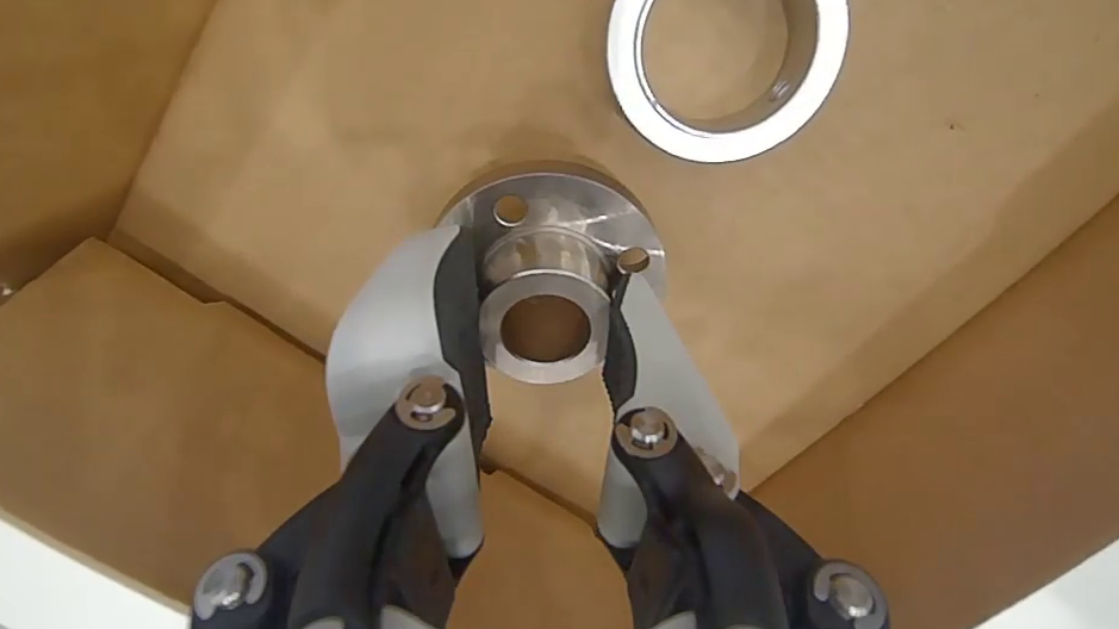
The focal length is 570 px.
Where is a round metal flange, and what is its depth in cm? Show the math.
Location: (553, 231)
Edges: (530, 170), (595, 367)
Size in pixels = √((595 - 530)² + (367 - 170)²) = 207 px
Actual size ≈ 4.7 cm
Depth = focal length × actual size / size in pixels = 570 × 4.7 / 207 = 12.9 cm
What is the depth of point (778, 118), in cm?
12.1
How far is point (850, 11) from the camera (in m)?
0.122
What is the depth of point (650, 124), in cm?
12.3
